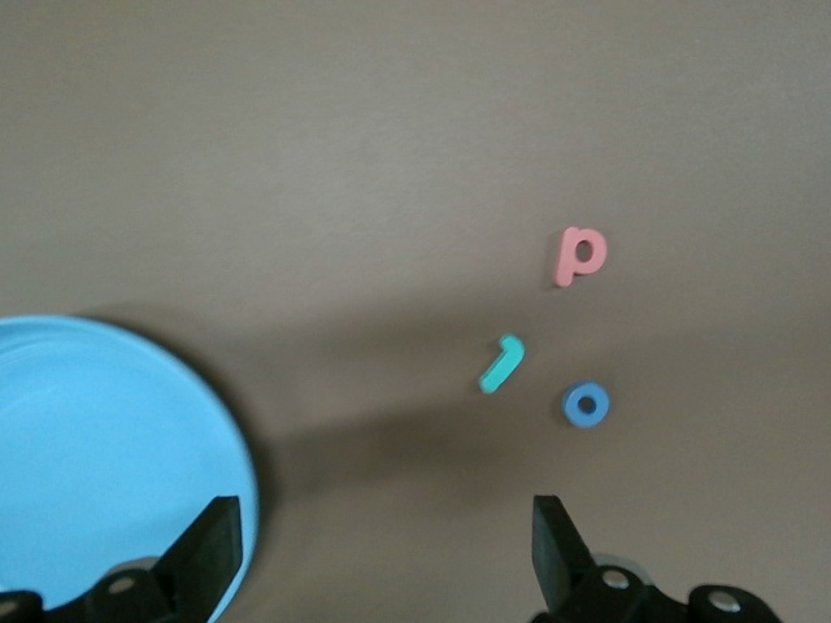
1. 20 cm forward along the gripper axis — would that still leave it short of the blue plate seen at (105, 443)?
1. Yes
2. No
2. No
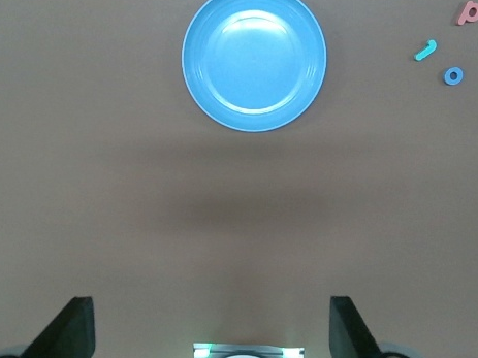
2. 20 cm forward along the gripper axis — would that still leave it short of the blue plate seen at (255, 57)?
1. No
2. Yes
2. Yes
